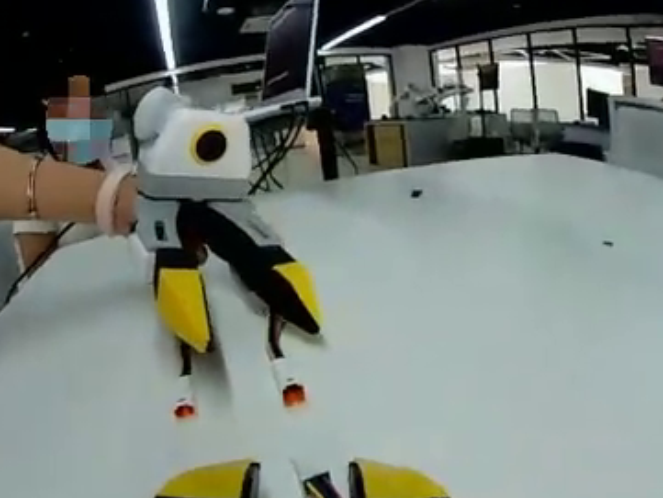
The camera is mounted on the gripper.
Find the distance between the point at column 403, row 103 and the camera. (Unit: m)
5.319 m.
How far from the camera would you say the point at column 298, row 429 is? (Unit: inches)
5.9 in.
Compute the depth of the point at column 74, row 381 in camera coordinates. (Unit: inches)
7.5 in.
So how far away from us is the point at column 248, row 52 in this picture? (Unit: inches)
209.3 in.
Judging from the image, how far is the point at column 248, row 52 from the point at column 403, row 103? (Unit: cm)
242.4 cm.
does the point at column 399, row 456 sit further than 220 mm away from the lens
No.
